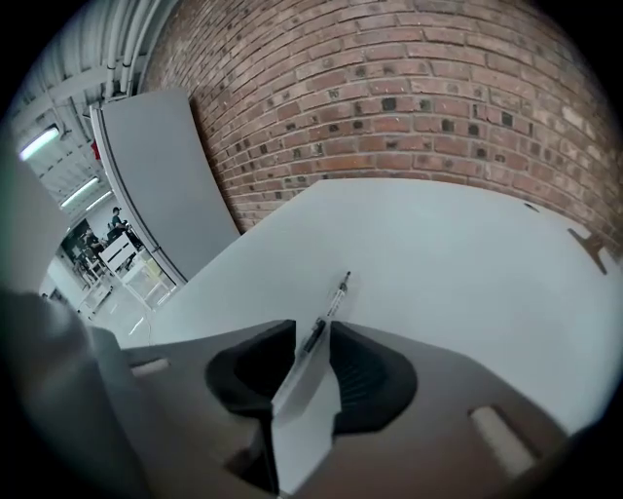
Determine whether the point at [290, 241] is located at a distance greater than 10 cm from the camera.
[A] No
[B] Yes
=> [B]
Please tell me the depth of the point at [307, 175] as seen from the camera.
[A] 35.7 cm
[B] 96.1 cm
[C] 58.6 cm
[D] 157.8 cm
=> [C]
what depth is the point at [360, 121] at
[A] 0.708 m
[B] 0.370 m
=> [B]
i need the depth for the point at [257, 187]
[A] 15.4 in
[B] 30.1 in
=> [B]
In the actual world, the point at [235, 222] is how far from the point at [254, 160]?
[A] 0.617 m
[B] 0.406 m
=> [A]
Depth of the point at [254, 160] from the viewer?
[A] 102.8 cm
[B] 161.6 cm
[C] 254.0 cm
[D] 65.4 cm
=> [D]
